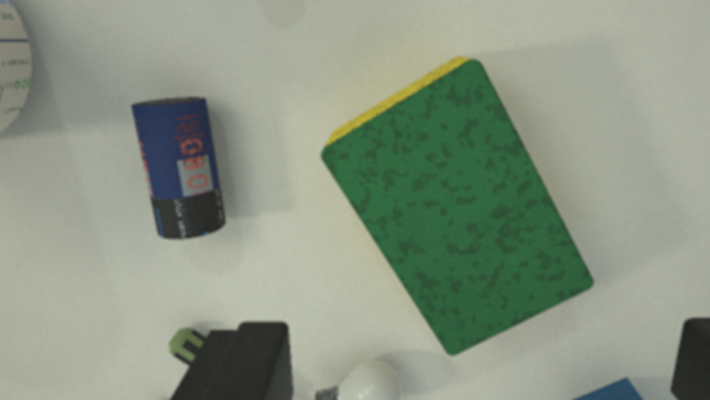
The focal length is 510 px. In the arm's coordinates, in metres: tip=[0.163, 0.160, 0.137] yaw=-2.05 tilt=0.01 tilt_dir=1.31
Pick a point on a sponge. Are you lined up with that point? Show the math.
Sponge: pixel (456, 206)
Where the gripper would land: (439, 217)
Offset right in the picture ≈ 0.006 m
Offset up in the picture ≈ 0.004 m
Picture right, in the arm's axes = (cos(yaw), sin(yaw)) = (cos(-2.05), sin(-2.05)) = (-0.461, -0.887)
Picture up, in the arm's axes = (-sin(yaw), cos(yaw)) = (0.887, -0.461)
Move = offset right * picture right + offset up * picture up = 0.006 * (-0.461, -0.887) + 0.004 * (0.887, -0.461) = (0.001, -0.007) m
Target = tip + move = (0.163, 0.160) + (0.001, -0.007) = (0.164, 0.153) m
Distance to move = sqrt(0.001^2 + (-0.007)^2) = 0.007 m
Lined up (within 0.02 m)? 0.007 < 0.02, so yes
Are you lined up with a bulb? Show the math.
Bulb: pixel (363, 393)
Where the gripper would land: (439, 217)
Offset right in the picture ≈ -0.029 m
Offset up in the picture ≈ -0.084 m
Picture right, in the arm's axes = (cos(yaw), sin(yaw)) = (cos(-2.05), sin(-2.05)) = (-0.461, -0.887)
Picture up, in the arm's axes = (-sin(yaw), cos(yaw)) = (0.887, -0.461)
Move = offset right * picture right + offset up * picture up = -0.029 * (-0.461, -0.887) + (-0.084) * (0.887, -0.461) = (-0.061, 0.064) m
Target = tip + move = (0.163, 0.160) + (-0.061, 0.064) = (0.102, 0.224) m
Distance to move = sqrt((-0.061)^2 + 0.064^2) = 0.088 m
Lined up (within 0.02 m)? 0.088 >= 0.02, so no
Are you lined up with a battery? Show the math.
Battery: pixel (179, 166)
Where the gripper would land: (439, 217)
Offset right in the picture ≈ -0.092 m
Offset up in the picture ≈ 0.016 m
Picture right, in the arm's axes = (cos(yaw), sin(yaw)) = (cos(-2.05), sin(-2.05)) = (-0.461, -0.887)
Picture up, in the arm's axes = (-sin(yaw), cos(yaw)) = (0.887, -0.461)
Move = offset right * picture right + offset up * picture up = -0.092 * (-0.461, -0.887) + 0.016 * (0.887, -0.461) = (0.057, 0.074) m
Target = tip + move = (0.163, 0.160) + (0.057, 0.074) = (0.220, 0.234) m
Distance to move = sqrt(0.057^2 + 0.074^2) = 0.093 m
Lined up (within 0.02 m)? 0.093 >= 0.02, so no
